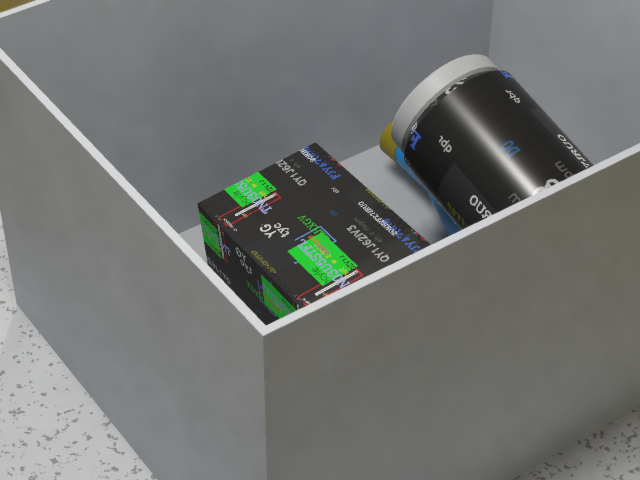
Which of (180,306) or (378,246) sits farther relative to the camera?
(378,246)

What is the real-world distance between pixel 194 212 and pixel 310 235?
0.130 meters

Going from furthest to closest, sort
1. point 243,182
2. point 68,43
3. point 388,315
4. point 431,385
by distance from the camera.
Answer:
1. point 243,182
2. point 68,43
3. point 431,385
4. point 388,315

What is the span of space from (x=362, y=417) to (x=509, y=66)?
44.1 centimetres

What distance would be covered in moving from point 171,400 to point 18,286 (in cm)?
21.0

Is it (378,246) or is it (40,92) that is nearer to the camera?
(40,92)

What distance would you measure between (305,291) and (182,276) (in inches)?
7.62

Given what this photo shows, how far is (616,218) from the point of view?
2.688 ft

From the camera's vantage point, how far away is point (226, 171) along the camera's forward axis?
106.5cm

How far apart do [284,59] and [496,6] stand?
0.609ft

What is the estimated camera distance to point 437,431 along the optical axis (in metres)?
0.834

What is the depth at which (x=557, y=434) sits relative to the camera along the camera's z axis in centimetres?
91.8

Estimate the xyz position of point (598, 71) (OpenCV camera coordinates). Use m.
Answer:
(0.190, -0.115, 1.063)

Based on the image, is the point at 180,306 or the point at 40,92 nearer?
the point at 180,306

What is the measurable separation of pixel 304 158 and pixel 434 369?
262 mm

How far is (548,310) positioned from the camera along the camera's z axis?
0.831 m

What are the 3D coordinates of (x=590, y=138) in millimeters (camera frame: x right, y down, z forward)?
(191, -72, 1099)

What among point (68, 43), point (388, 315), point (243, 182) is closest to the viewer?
point (388, 315)

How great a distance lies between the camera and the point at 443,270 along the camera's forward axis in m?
0.751

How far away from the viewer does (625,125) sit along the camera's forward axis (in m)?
1.061

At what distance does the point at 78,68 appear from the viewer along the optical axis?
937 mm

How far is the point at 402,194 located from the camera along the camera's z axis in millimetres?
1104

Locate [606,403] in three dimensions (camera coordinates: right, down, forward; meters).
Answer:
(0.172, 0.098, 0.933)
